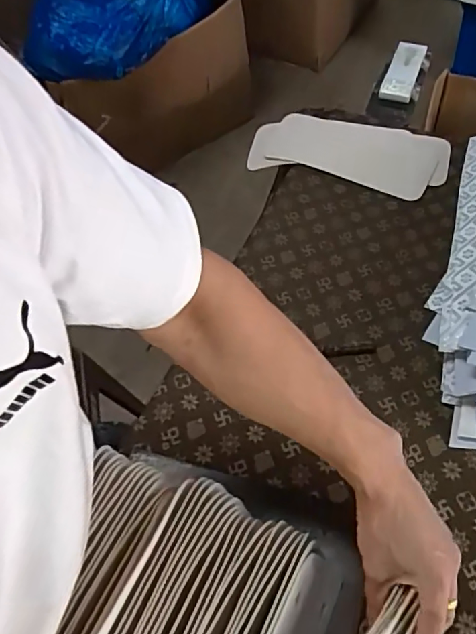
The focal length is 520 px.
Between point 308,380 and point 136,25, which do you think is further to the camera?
point 136,25

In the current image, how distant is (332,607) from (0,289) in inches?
18.19

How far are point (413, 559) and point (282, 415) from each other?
155 mm

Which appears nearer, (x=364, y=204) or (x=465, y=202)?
(x=465, y=202)

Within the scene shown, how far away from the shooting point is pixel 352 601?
1.793ft

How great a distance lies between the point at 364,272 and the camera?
29.59 inches

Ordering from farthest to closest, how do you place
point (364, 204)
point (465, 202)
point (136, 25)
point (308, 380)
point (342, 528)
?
point (136, 25)
point (364, 204)
point (465, 202)
point (342, 528)
point (308, 380)

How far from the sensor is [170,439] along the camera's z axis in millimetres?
674

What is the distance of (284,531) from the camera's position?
0.49m

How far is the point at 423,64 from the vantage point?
1.04 m

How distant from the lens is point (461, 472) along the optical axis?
594 millimetres

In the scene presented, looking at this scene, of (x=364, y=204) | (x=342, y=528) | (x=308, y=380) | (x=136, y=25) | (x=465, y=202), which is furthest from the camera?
(x=136, y=25)

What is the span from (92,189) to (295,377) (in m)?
0.20

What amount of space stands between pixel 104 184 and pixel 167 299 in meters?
0.08

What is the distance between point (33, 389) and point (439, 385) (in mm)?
517

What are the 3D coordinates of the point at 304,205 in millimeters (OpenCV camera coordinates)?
(116, -185, 835)

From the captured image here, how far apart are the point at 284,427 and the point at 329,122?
677 mm

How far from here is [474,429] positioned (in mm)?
595

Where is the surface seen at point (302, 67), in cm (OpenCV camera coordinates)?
(29.2, -108.6, 216.0)

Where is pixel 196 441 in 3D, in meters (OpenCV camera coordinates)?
(-0.038, 0.144, 0.671)

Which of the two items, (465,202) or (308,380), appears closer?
(308,380)

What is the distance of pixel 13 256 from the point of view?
25.8 cm

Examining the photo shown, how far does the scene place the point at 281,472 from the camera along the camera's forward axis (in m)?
0.63
